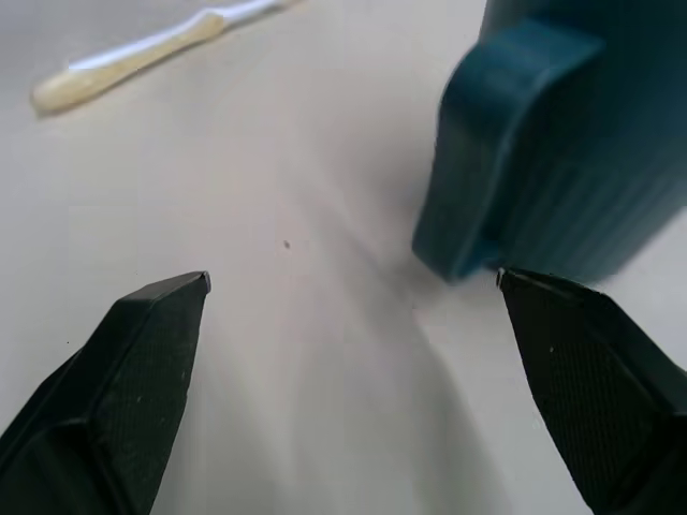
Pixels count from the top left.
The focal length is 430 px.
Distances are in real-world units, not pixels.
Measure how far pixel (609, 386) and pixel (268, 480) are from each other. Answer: Approx. 86 millimetres
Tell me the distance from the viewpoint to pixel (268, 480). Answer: Approx. 111 millimetres
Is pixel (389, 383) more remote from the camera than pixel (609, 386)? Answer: Yes
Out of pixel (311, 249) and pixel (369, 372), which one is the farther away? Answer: Pixel (311, 249)
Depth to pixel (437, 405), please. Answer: Approx. 119 millimetres
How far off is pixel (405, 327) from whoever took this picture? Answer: Approx. 134 millimetres
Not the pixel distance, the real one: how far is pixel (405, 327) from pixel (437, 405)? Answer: Approx. 25 millimetres
